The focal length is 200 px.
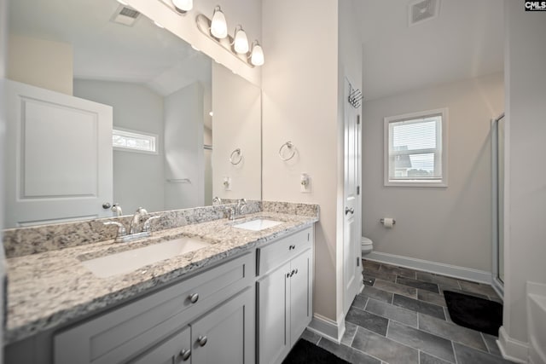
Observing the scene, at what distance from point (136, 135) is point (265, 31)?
1580 mm

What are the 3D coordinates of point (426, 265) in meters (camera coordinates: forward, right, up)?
(2.71, 2.06, -1.12)

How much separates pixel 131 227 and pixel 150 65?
923 mm

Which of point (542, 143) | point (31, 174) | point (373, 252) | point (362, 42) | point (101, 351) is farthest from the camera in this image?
point (373, 252)

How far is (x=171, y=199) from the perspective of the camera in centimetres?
124

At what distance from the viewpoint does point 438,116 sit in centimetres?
271

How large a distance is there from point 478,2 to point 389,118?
4.86 ft

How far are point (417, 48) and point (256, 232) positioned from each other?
2.56 metres

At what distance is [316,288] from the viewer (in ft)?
5.29

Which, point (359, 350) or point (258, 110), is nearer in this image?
point (359, 350)

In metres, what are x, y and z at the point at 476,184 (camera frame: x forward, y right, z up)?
(2.47, 2.49, -0.03)

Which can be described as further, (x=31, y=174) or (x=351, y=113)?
(x=351, y=113)

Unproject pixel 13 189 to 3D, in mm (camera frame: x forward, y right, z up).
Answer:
(731, -942, -28)

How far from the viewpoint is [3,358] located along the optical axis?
1.31 ft

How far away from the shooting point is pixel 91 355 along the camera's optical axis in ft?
1.65

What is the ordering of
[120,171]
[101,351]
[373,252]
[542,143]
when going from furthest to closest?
[373,252] > [542,143] > [120,171] > [101,351]

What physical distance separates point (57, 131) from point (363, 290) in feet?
9.01

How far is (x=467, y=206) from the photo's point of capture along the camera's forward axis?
2523 millimetres

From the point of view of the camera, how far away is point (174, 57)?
1285 millimetres

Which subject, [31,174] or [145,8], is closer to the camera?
[31,174]

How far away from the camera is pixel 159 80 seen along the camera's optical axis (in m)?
1.21

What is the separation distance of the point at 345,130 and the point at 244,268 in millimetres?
1354

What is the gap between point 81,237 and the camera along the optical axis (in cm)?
88
